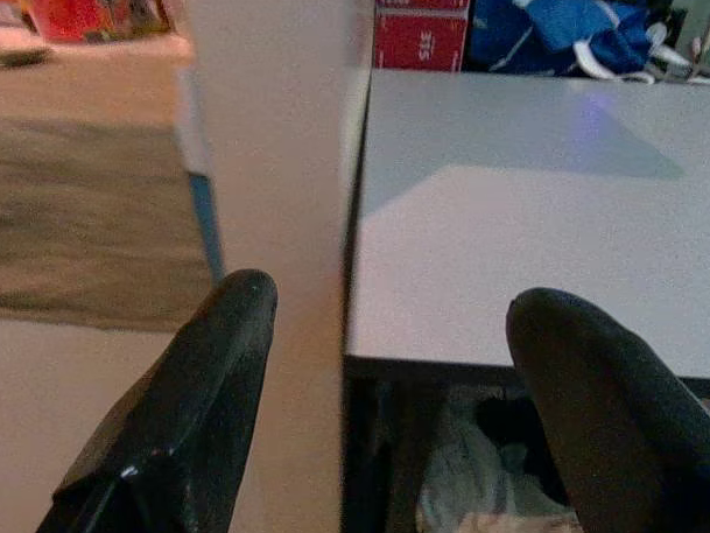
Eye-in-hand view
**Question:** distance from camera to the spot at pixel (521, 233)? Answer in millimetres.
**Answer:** I'd estimate 327 mm.

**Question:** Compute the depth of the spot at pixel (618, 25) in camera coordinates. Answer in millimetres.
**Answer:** Roughly 888 mm.

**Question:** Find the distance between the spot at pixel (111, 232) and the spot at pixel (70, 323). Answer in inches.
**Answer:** Roughly 5.0 in.

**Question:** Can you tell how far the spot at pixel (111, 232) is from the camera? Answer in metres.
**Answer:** I'd say 0.336 m.

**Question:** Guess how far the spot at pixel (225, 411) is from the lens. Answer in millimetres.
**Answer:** The camera is 69 mm from the spot at pixel (225, 411).

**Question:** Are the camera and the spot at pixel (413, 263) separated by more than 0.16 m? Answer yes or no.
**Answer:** Yes.

